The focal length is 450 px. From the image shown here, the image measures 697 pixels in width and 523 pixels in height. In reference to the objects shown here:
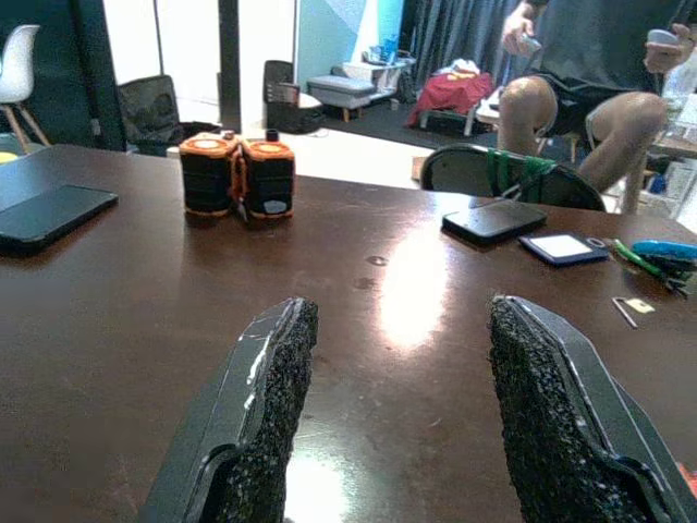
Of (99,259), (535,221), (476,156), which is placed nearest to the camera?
(99,259)

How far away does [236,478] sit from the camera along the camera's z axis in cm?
6.4

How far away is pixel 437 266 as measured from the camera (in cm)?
48.6

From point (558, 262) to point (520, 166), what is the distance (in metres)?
0.43

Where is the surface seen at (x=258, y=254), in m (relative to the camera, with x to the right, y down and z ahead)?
(-0.096, -0.008, 0.469)

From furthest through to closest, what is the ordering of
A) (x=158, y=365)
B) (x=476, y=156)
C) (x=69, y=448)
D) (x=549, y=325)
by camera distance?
(x=476, y=156) → (x=158, y=365) → (x=69, y=448) → (x=549, y=325)

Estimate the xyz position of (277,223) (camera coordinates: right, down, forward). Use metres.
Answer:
(-0.088, -0.046, 0.539)

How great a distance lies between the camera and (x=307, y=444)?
0.27m

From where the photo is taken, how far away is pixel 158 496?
6.4cm

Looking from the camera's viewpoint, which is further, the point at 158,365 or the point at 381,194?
the point at 381,194

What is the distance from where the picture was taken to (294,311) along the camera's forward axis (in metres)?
0.10

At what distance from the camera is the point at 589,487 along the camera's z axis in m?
0.06

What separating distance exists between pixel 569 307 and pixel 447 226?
19.4 centimetres

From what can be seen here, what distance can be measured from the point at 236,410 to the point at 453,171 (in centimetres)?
97.7

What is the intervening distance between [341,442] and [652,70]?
1.28m

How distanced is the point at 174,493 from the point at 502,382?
70 millimetres

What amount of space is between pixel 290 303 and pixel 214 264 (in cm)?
35.5

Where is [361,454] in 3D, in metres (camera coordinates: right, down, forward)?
(0.006, 0.112, 0.262)

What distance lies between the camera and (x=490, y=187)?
95.0cm

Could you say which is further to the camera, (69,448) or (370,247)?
(370,247)

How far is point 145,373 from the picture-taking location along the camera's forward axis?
304mm

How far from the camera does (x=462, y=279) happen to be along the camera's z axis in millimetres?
466

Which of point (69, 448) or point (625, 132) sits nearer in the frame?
point (69, 448)
